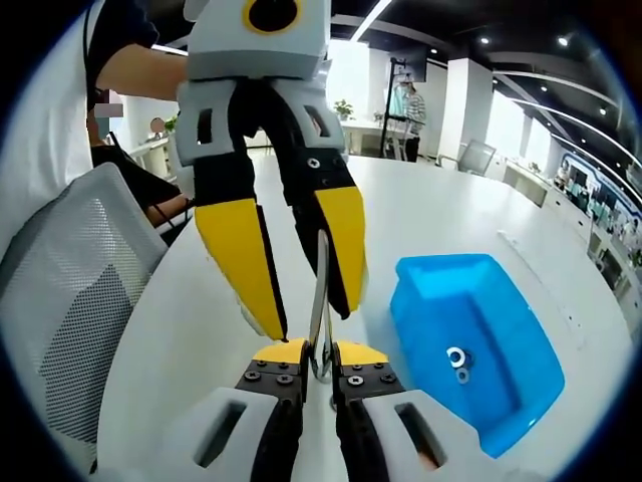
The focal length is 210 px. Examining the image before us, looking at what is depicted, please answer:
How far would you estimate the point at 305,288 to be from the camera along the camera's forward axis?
7.99 inches

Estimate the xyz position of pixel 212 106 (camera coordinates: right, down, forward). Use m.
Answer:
(-0.050, -0.063, 0.072)

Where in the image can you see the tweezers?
(320,266)

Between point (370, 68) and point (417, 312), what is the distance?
14.666 ft

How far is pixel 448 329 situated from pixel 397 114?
1862mm

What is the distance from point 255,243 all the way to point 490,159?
2606 mm

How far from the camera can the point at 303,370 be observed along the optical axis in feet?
0.258

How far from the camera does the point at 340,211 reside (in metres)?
0.082

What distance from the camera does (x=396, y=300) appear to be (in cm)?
16.8

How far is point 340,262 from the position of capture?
0.079m

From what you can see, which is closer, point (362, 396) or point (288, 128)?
point (362, 396)

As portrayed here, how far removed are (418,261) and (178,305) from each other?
229 millimetres

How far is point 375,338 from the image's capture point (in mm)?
161

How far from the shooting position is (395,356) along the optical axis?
146mm

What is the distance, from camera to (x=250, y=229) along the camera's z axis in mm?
65

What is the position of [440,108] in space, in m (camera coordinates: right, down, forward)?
(2.419, -2.786, 3.157)

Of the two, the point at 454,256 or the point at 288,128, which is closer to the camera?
the point at 288,128

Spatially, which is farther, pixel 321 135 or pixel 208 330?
pixel 208 330
